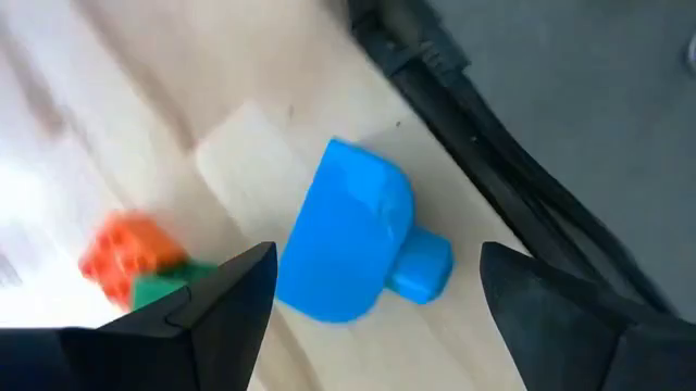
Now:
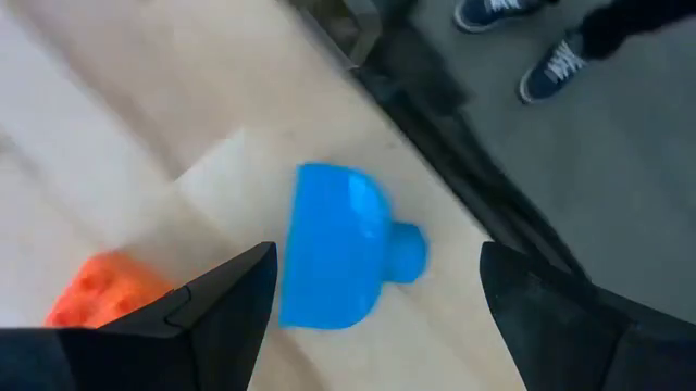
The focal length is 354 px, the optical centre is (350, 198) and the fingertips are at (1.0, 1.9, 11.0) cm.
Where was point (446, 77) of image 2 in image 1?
[444, 36]
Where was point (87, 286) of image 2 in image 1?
[109, 244]
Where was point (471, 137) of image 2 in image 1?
[483, 106]
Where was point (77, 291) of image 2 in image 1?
[102, 248]
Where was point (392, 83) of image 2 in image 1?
[400, 51]
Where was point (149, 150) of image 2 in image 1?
[170, 122]
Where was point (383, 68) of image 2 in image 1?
[389, 33]
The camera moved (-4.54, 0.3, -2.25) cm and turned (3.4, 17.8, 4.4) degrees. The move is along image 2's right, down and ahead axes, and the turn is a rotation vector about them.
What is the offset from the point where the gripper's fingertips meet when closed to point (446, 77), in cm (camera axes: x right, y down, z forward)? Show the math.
Match in image 1: (444, 36)
Lens distortion: small
With the camera's turn undone = (444, 36) rotated by (-3.4, -17.8, -4.4) degrees = (320, 63)
Parallax in x = 320 - 446 = -126 px
Pixels from centre = 320 - 350 = -30 px
Depth = (focal length × move right - pixels from centre × move ahead) / parallax = (354 × (-4.54) - (-30) × (-2.25)) / (-126) = (-1607.16 - 67.5) / (-126) = -1674.66 / (-126) = 13.3 cm
Right of the camera = (x - centre x) × depth / focal length = (446 - 350) × 13.3 / 354 = 3.6 cm
Down from the camera = (y - centre y) × depth / focal length = (77 - 198) × 13.3 / 354 = -4.5 cm
Offset = (right, down, depth) - fingertips = (3.6, -4.5, 13.3) - (1.0, 1.9, 11.0) = (2.6, -6.4, 2.3) cm
Between the fingers? no
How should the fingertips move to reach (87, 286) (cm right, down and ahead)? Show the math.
Match in image 1: (109, 244)
Lens distortion: small
With the camera's turn undone = (109, 244) rotated by (-3.4, -17.8, -4.4) degrees = (-102, 316)
Parallax in x = -102 - 87 = -189 px
Pixels from centre = -102 - 350 = -452 px
Depth = (focal length × move right - pixels from centre × move ahead) / parallax = (354 × (-4.54) - (-452) × (-2.25)) / (-189) = (-1607.16 - 1017) / (-189) = -2624.16 / (-189) = 13.9 cm
Right of the camera ≈ -10.5 cm
Down from the camera ≈ 3.5 cm
Offset = (right, down, depth) - fingertips = (-10.5, 3.5, 13.9) - (1.0, 1.9, 11.0) = (-11.5, 1.6, 2.9) cm
Between the fingers? no
